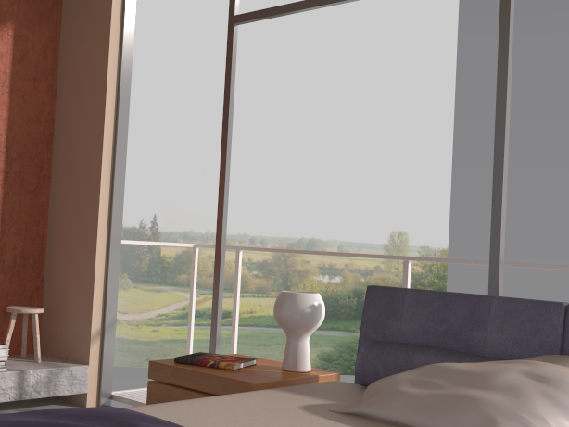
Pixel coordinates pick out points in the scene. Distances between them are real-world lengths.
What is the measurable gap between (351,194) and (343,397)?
66.0 ft

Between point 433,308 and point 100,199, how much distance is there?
2.71 m

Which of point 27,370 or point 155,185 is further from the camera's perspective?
point 155,185

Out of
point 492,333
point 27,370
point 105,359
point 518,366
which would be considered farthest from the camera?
point 105,359

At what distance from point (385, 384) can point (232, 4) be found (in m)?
2.81

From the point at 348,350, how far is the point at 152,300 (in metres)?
5.57

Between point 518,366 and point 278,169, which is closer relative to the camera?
point 518,366

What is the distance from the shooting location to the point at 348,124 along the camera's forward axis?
23.0m

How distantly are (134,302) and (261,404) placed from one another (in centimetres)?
1961

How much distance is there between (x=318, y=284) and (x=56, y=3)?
1761 centimetres

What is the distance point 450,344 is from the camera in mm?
3170

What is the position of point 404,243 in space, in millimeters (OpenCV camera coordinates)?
(3337, 826, 23200)

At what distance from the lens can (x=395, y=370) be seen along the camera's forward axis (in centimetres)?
309

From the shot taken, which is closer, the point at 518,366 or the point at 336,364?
the point at 518,366

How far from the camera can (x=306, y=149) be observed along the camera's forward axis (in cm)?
2280

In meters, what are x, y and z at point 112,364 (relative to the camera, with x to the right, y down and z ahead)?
(-1.12, 0.99, 5.31)

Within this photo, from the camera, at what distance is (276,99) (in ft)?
74.5

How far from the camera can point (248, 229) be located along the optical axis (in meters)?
22.5

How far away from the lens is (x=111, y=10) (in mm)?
5303

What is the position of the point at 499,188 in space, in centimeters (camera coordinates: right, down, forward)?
(91, -11, 357)

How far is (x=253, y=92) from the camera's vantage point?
22613 millimetres

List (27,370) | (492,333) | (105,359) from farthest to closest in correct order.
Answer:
(105,359)
(27,370)
(492,333)

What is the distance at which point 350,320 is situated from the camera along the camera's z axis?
22.9m
